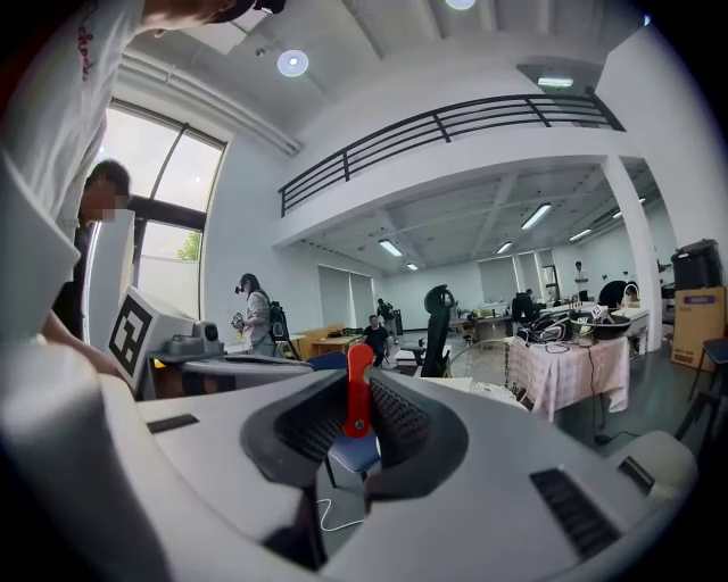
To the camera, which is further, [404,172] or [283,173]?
[283,173]

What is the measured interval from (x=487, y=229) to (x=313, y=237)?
4026mm

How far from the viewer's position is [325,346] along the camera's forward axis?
3.44 metres

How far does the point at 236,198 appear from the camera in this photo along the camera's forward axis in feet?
7.87

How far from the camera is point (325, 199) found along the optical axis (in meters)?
2.38

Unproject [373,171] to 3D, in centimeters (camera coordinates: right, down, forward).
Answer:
(15.8, -156.2, 201.6)

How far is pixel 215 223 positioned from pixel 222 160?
1.33m

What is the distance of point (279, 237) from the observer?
2.88 metres

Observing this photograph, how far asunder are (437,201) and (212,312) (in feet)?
12.82

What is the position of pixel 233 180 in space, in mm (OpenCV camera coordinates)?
(-2285, -1939, 2338)

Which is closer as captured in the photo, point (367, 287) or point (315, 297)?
point (315, 297)

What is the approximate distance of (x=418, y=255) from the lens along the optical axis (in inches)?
205.33

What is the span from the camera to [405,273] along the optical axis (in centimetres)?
634.4

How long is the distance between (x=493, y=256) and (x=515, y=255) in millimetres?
861

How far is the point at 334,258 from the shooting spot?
4.82 metres

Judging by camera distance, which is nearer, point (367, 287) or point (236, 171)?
point (236, 171)

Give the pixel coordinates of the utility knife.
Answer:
[358, 392]

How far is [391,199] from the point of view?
2.04 metres
